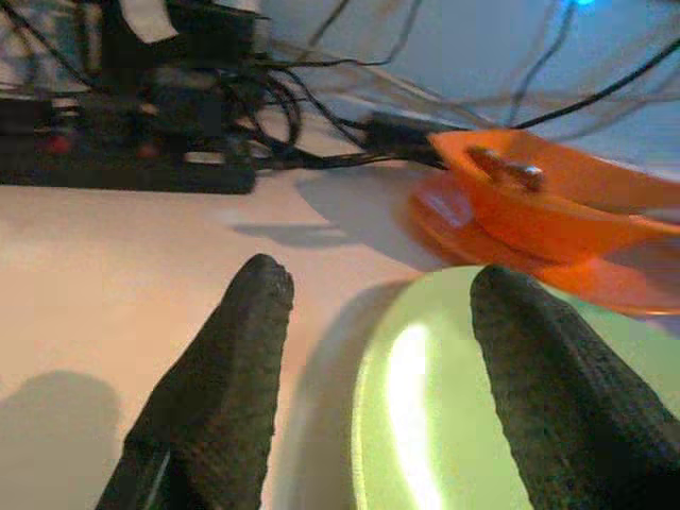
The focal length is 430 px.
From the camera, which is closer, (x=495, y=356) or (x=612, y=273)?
(x=495, y=356)

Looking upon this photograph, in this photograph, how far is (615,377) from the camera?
63mm

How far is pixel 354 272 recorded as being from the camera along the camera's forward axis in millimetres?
265

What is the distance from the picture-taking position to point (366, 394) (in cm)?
15.8

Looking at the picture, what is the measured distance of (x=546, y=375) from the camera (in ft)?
0.22

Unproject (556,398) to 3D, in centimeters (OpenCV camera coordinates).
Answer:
(3.3, 2.2, 6.5)

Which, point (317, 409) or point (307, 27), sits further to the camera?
point (307, 27)

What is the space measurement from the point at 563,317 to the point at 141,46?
0.48 m

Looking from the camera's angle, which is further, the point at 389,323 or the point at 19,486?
the point at 389,323

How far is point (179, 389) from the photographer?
63 mm

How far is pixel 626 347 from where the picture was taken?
22.4 cm

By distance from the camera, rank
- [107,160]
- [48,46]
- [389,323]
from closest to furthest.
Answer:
[389,323], [107,160], [48,46]

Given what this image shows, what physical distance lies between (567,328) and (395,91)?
493 mm

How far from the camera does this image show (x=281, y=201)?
33.0 cm

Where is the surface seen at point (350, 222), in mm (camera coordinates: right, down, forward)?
(6, -24, 318)

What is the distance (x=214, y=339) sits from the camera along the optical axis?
0.07 meters

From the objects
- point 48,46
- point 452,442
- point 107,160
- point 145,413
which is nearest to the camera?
point 145,413

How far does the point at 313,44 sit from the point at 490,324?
1.648ft

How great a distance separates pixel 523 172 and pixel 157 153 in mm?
243

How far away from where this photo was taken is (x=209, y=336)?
72mm

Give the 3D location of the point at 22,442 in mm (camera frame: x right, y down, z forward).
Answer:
(-104, 61, 141)

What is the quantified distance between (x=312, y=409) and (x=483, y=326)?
96mm

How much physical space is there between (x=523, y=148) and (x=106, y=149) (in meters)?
0.34
